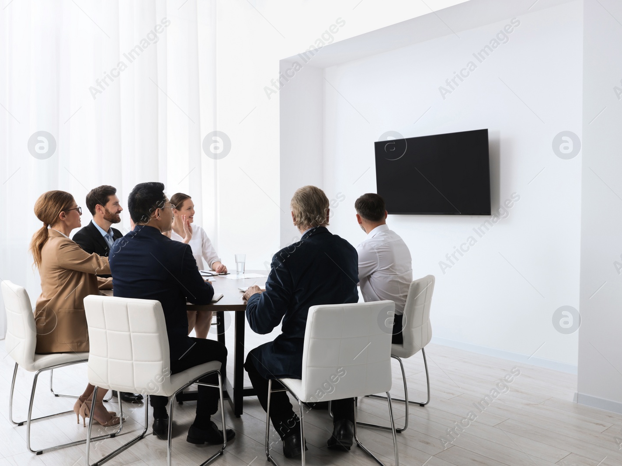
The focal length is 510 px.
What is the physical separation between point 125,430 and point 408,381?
1.89 m

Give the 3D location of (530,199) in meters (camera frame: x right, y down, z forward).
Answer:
(1.74, -0.26, 4.05)

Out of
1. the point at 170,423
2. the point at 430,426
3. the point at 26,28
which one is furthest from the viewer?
the point at 26,28

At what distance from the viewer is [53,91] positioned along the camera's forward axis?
15.7 ft

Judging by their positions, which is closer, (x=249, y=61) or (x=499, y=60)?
(x=499, y=60)

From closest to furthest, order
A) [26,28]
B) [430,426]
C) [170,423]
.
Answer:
[170,423] → [430,426] → [26,28]

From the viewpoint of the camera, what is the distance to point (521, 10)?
3929 millimetres

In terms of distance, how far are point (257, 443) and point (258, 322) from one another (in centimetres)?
78

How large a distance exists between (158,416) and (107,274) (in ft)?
2.68

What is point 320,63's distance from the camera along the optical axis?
18.1 feet

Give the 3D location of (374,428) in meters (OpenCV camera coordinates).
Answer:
(0.35, 1.09, 2.83)

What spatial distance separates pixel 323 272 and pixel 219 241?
4119mm

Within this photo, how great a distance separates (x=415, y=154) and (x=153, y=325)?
10.6 ft

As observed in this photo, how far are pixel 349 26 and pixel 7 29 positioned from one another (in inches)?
122

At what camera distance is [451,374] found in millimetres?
3795

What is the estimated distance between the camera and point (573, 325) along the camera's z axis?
12.7ft

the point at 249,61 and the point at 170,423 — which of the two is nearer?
the point at 170,423

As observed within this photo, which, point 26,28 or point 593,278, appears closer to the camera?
point 593,278

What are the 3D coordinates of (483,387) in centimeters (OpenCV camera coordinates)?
(118, 106, 350)

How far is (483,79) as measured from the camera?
4300mm

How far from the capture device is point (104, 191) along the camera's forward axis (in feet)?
10.8

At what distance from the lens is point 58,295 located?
2.62 metres

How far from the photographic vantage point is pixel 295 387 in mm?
2220
